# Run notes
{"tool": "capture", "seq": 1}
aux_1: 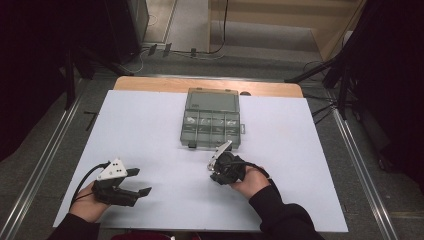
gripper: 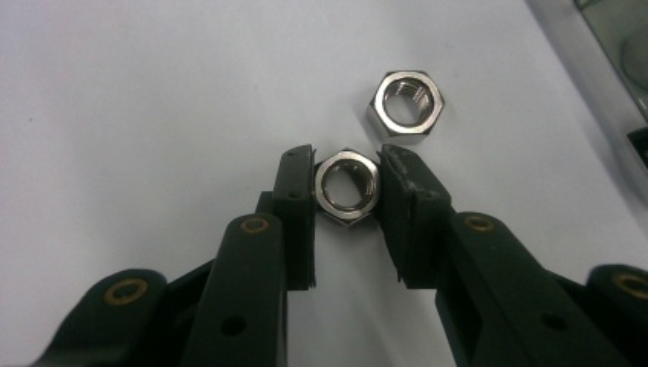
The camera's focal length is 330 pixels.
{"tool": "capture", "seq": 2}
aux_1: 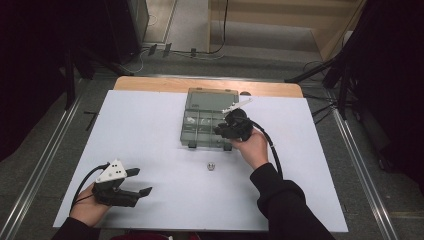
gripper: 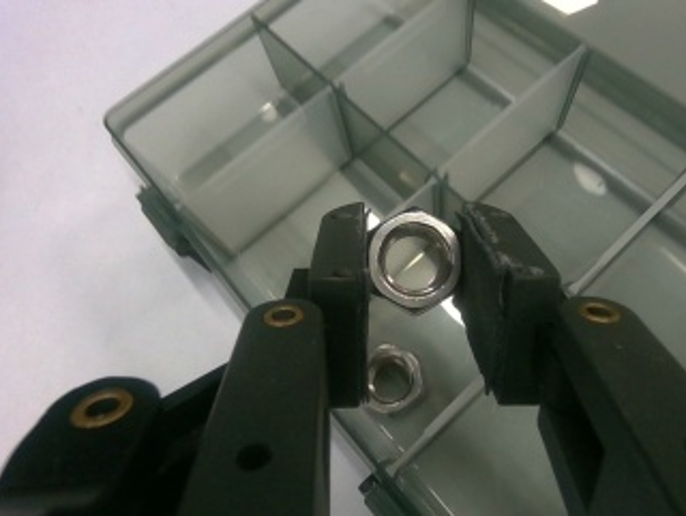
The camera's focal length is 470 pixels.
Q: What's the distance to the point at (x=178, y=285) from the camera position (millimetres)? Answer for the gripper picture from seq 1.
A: 66
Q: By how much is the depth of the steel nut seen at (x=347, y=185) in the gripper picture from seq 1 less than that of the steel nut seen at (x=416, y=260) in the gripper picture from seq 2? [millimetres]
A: 60
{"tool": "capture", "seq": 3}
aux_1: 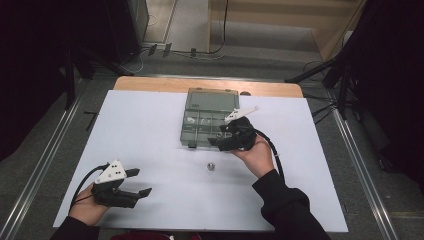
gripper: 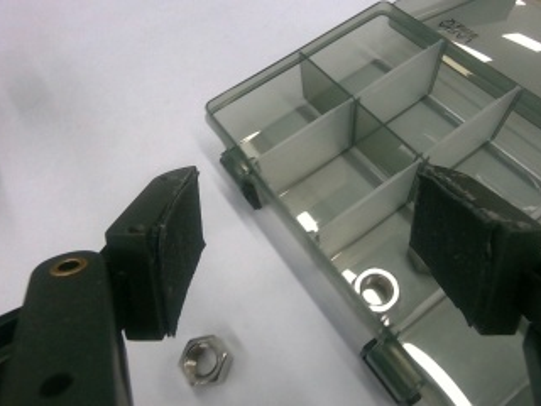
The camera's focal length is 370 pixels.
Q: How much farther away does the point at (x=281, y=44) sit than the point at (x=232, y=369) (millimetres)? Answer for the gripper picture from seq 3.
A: 102
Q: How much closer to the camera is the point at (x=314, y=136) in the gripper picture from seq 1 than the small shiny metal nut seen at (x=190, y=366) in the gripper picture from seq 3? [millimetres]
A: 61
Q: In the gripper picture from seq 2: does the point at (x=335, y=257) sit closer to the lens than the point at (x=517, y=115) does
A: Yes
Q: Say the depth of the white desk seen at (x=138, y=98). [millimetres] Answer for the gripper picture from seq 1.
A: 114
